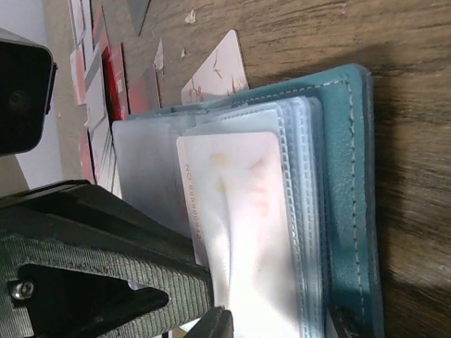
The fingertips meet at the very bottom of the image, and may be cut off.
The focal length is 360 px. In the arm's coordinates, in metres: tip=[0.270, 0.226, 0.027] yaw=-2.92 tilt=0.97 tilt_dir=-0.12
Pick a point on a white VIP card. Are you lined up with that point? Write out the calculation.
White VIP card: pixel (220, 77)
Going straight down, the gripper lands at: (291, 323)
Gap right in the image ~ -0.055 m
Gap up in the image ~ 0.073 m
Image right, in the arm's axes = (cos(yaw), sin(yaw)) = (cos(-2.92), sin(-2.92)) = (-0.976, -0.220)
Image up, in the arm's axes = (-sin(yaw), cos(yaw)) = (0.220, -0.976)
Move = gap right * image right + gap up * image up = -0.055 * (-0.976, -0.220) + 0.073 * (0.220, -0.976) = (0.070, -0.059) m
Goal = tip + move = (0.270, 0.226) + (0.070, -0.059) = (0.340, 0.167) m
Length of the move = sqrt(0.070**2 + (-0.059)**2) = 0.092 m
Lined up (within 0.02 m)? 0.092 >= 0.02, so no
